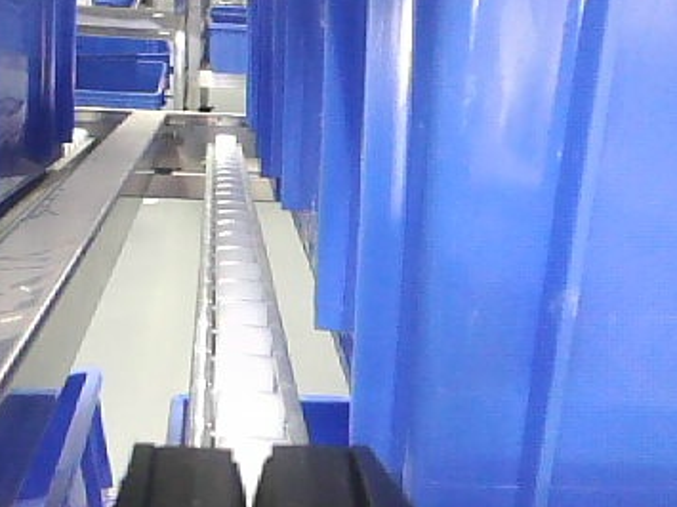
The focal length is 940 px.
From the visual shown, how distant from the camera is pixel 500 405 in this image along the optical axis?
226 mm

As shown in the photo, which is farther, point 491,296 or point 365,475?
point 491,296

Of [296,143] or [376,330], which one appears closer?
[376,330]

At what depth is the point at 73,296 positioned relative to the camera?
0.444m

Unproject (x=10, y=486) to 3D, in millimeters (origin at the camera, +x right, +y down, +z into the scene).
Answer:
(-101, 72, 284)

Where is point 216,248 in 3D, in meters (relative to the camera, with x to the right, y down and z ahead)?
(-0.068, -0.003, 0.526)

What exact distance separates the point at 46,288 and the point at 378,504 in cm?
34.7

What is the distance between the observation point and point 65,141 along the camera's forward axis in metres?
0.861

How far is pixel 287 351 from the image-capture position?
345 millimetres

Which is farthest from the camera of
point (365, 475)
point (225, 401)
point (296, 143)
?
point (296, 143)

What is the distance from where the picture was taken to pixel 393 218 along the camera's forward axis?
21.9 centimetres

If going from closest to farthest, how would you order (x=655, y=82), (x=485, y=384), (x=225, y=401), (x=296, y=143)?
1. (x=655, y=82)
2. (x=485, y=384)
3. (x=225, y=401)
4. (x=296, y=143)

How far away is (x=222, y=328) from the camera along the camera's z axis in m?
0.362

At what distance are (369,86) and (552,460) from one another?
9.7 centimetres

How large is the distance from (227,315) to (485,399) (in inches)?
6.89

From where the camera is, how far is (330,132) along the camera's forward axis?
0.296 m

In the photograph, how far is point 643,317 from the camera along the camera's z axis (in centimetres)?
21.7

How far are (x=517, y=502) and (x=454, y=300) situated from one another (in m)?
0.053

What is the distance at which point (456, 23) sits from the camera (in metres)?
0.205

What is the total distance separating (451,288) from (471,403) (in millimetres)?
29

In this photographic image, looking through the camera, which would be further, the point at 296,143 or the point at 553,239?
the point at 296,143

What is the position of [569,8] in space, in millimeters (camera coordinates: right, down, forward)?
(47, -50, 199)

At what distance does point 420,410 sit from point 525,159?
0.064 m
